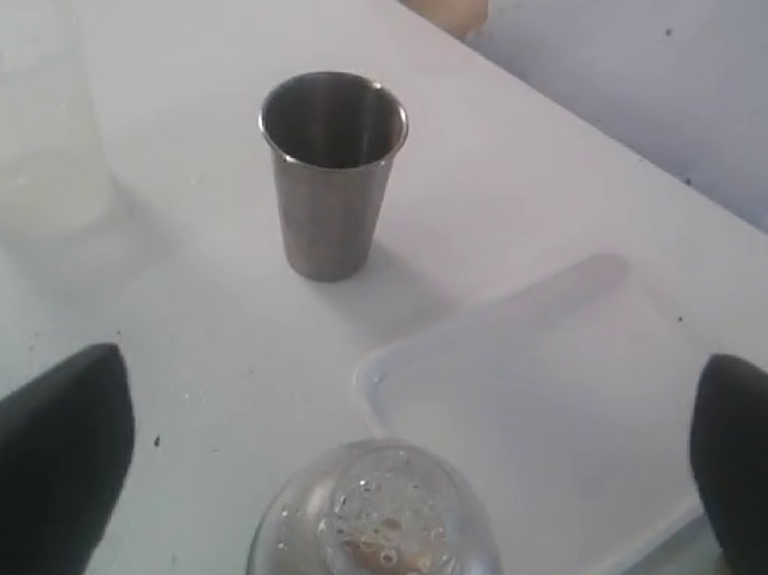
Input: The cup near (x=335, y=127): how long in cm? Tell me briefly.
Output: Around 13.1cm, longest side.
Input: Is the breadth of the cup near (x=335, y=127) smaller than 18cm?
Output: Yes
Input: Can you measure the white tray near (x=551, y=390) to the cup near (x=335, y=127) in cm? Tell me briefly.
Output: I'd say 22.0cm.
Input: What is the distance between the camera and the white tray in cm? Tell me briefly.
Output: About 47.6cm.
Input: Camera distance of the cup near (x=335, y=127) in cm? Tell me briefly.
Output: I'd estimate 48.1cm.
